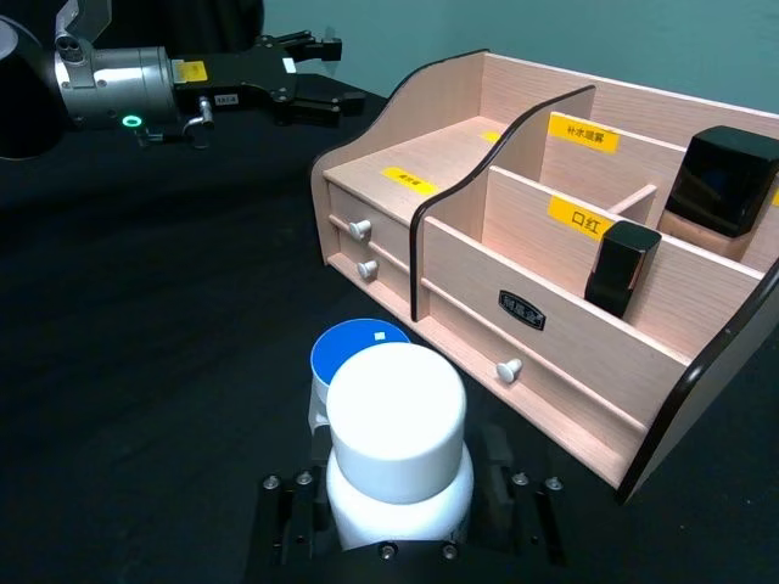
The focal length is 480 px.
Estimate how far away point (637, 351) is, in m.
0.207
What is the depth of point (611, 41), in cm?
45.6
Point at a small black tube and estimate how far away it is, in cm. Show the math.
Position in the image: (620, 269)
Edges: (603, 309), (637, 224)
Span in the image = sqrt((637 - 603)^2 + (309 - 224)^2) = 92 px
Physical span: about 4.2 cm
Distance = focal length * physical span / span in the image = 480 * 4.2 / 92 = 21.9 cm
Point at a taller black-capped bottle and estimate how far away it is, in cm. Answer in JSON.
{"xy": [717, 184], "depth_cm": 22.4}
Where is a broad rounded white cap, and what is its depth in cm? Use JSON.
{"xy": [397, 427], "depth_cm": 11.3}
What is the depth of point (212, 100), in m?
0.377
